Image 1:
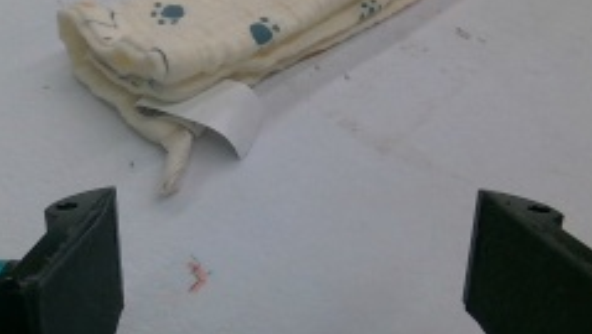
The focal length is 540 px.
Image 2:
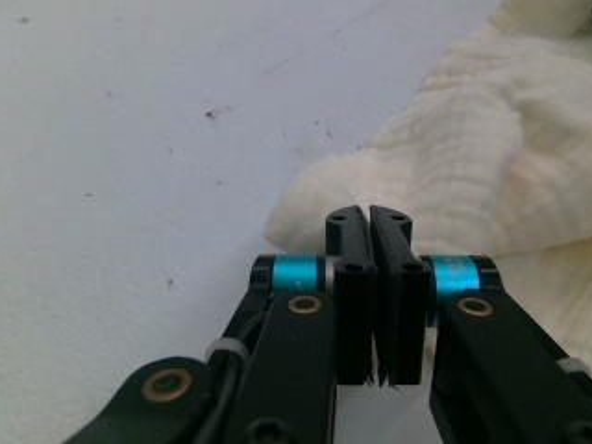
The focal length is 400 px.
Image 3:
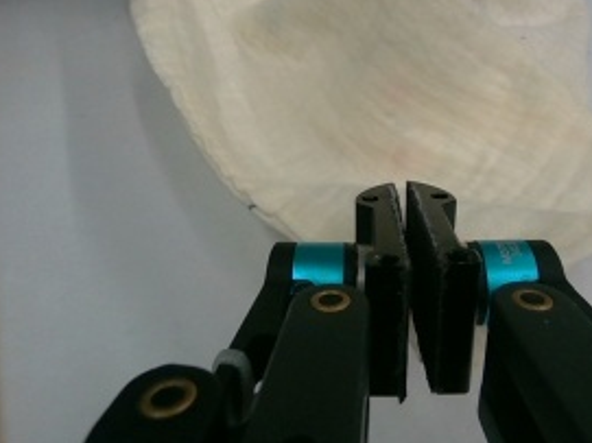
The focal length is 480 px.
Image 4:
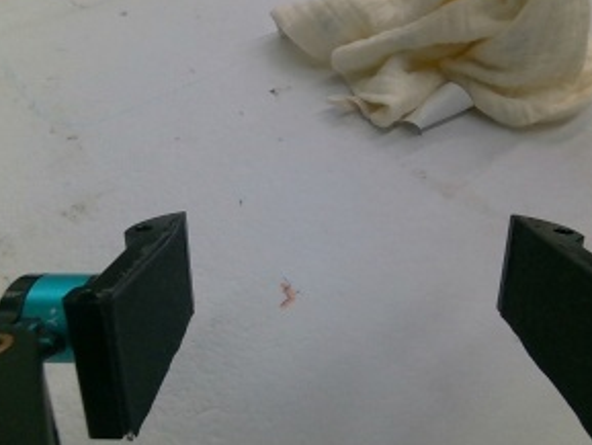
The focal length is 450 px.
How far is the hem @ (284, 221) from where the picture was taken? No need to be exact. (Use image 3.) 18 cm
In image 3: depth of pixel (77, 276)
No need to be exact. 18 cm
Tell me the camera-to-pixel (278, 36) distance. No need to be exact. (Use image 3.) 22 cm
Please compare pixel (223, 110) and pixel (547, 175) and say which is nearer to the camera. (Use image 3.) pixel (547, 175)
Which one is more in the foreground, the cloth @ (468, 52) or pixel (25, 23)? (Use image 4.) the cloth @ (468, 52)
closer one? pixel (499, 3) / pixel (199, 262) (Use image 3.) pixel (199, 262)
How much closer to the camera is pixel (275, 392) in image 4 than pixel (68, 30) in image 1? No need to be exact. 6 cm
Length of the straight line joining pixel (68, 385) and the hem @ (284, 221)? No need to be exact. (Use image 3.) 9 cm
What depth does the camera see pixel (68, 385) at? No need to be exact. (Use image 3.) 16 cm
